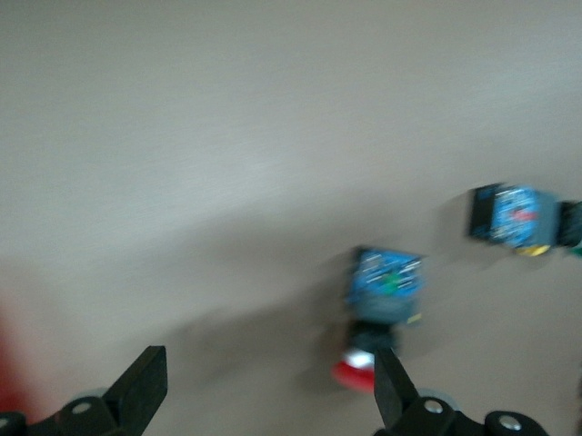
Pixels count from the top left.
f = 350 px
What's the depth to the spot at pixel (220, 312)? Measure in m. 0.216 m
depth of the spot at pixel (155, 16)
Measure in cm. 20.5 cm
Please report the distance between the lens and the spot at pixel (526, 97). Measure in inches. 9.3 in
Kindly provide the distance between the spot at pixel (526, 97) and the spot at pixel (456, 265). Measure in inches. 4.9 in
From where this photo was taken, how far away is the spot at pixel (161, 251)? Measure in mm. 210 mm
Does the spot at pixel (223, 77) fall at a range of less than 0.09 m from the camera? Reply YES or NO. NO
